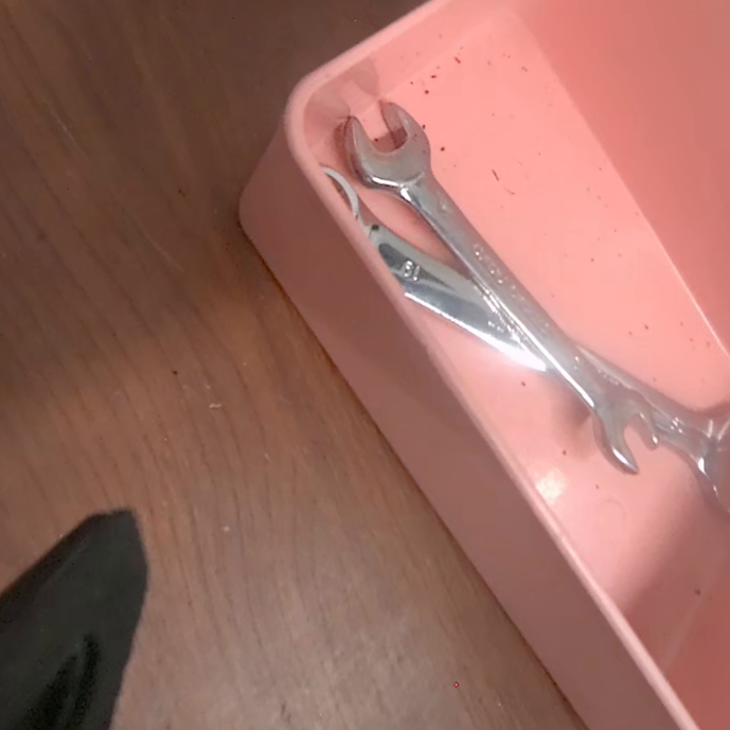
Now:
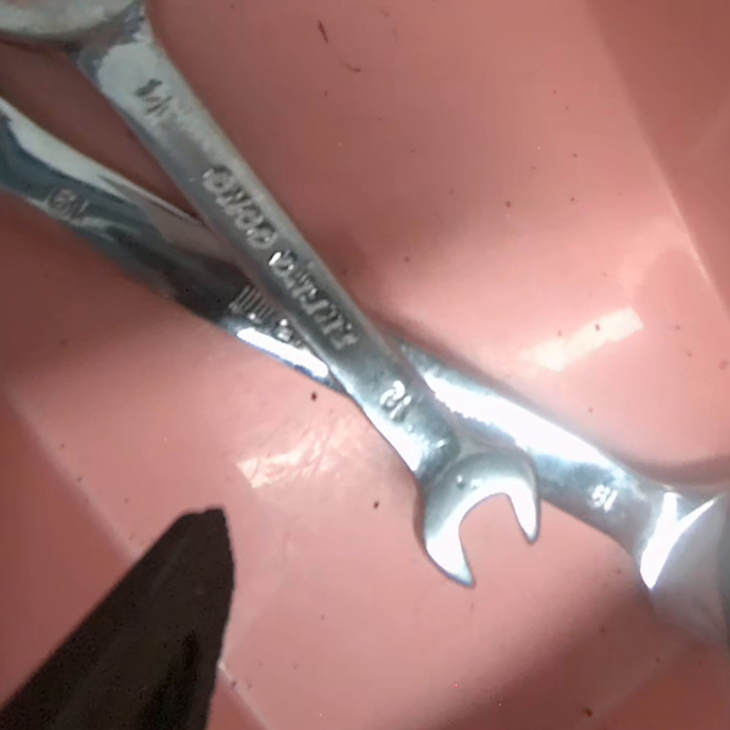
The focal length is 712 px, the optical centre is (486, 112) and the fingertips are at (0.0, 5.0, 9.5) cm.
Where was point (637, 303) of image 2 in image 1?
[660, 311]
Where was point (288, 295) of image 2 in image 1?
[514, 314]
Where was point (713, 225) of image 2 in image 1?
[687, 263]
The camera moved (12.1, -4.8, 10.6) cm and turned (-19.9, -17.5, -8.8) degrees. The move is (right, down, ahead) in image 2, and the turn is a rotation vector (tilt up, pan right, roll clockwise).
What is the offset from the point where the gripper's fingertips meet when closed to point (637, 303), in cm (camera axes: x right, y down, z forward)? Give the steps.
Same point in image 1: (660, 311)
Lens distortion: small
Corrected for the turn = (660, 311) rotated by (19.9, 17.5, 8.8) degrees = (887, 110)
Disparity in x = 887 − 637 = 250 px
Pixels from centre = 887 − 486 = 401 px
Depth = (focal length × move right − pixels from centre × move ahead) / disparity = (712 × 12.1 − 401 × 10.6) / 250 = (8615.2 − 4250.6) / 250 = 4364.6 / 250 = 17.5 cm
Right of the camera ≈ 3.7 cm
Down from the camera ≈ 4.4 cm
Offset = (right, down, depth) − fingertips = (3.7, 4.4, 17.5) − (0.0, 5.0, 9.5) = (3.7, -0.6, 8.0) cm
Is that point where the fingertips would close? no
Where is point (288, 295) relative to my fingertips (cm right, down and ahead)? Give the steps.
Same point in image 1: (514, 314)
Lens distortion: small
Corrected for the turn = (514, 314) rotated by (19.9, 17.5, 8.8) degrees = (724, 84)
Disparity in x = 724 − 288 = 436 px
Pixels from centre = 724 − 486 = 238 px
Depth = (focal length × move right − pixels from centre × move ahead) / disparity = (712 × 12.1 − 238 × 10.6) / 436 = (8615.2 − 2522.8) / 436 = 6092.4 / 436 = 14.0 cm
Right of the camera ≈ -3.9 cm
Down from the camera ≈ 3.4 cm
Offset = (right, down, depth) − fingertips = (-3.9, 3.4, 14.0) − (0.0, 5.0, 9.5) = (-3.9, -1.6, 4.5) cm
Is that point where the fingertips would close? no
